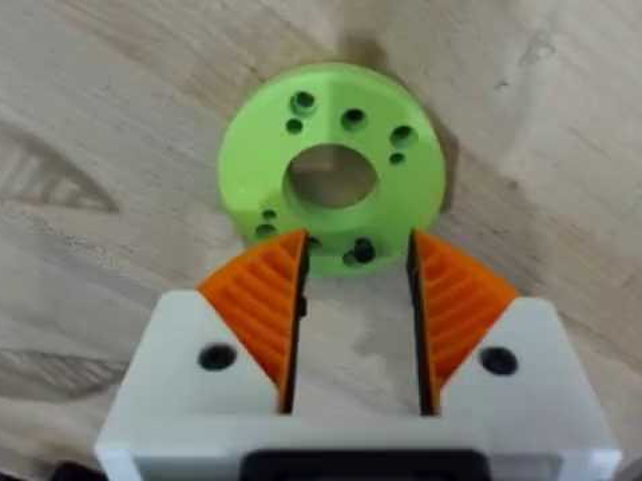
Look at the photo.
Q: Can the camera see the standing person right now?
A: no
